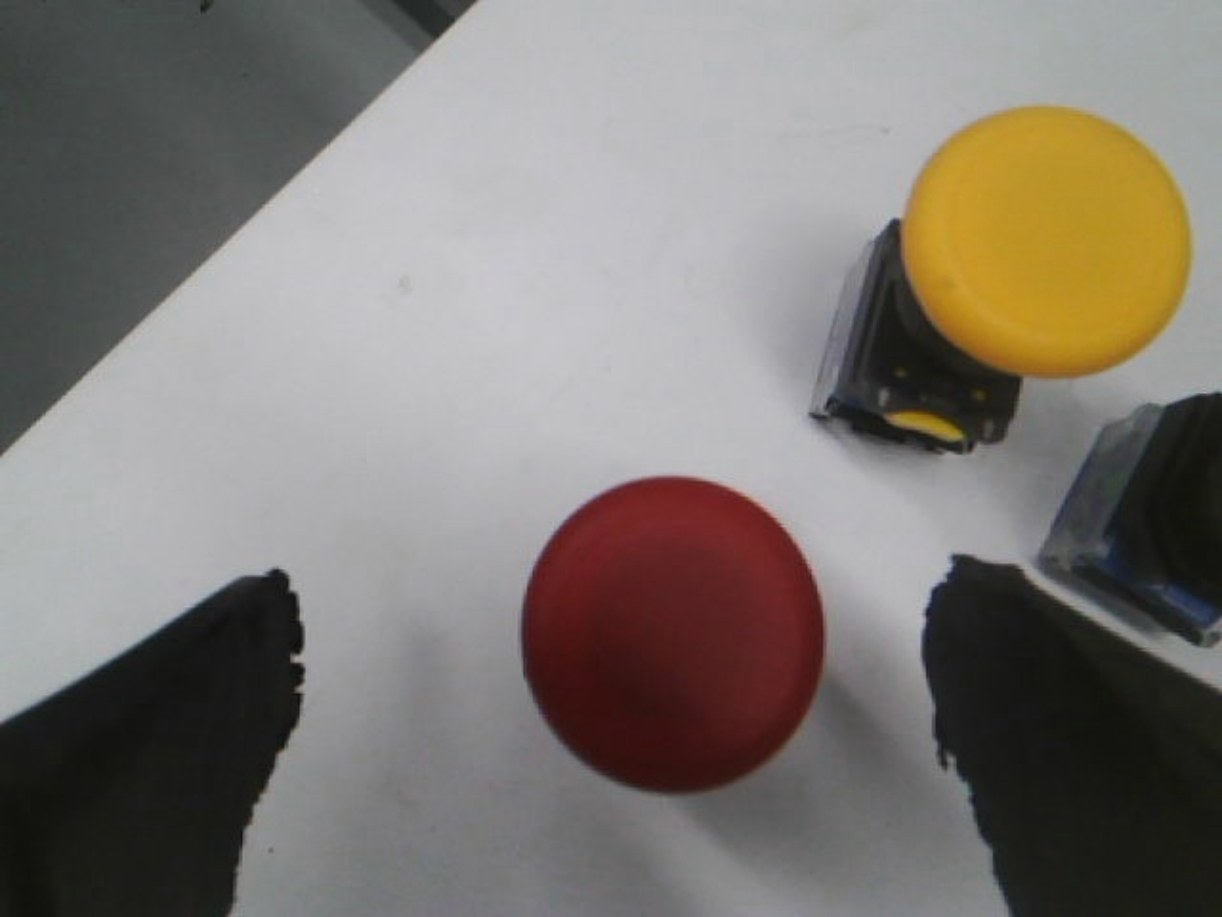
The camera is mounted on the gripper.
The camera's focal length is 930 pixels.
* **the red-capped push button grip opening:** 3.8 centimetres
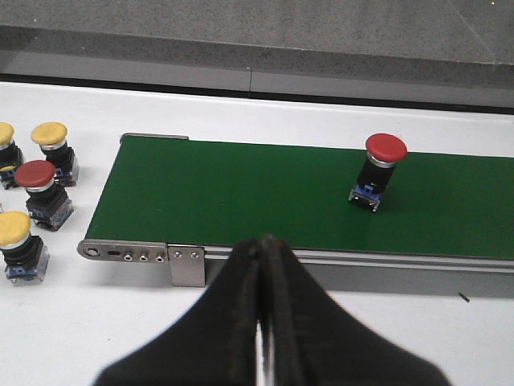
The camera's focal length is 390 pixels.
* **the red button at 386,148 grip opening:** 3.6 centimetres
